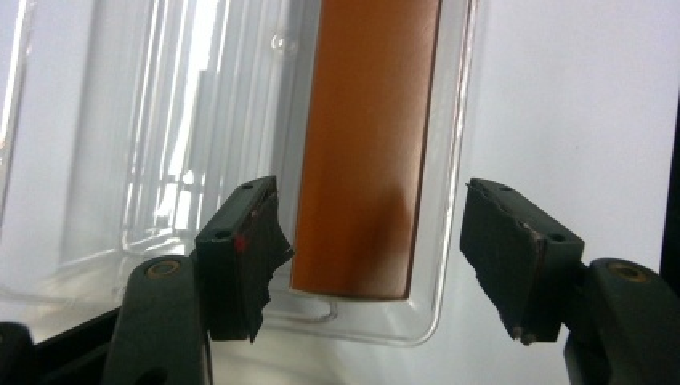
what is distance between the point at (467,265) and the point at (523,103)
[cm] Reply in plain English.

That's roughly 10.1 cm.

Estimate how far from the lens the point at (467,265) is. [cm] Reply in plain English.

Roughly 20.4 cm.

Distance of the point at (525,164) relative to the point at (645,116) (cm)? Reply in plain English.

Looks like 7.9 cm.

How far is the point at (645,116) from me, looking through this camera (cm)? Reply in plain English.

Looks like 20.6 cm.

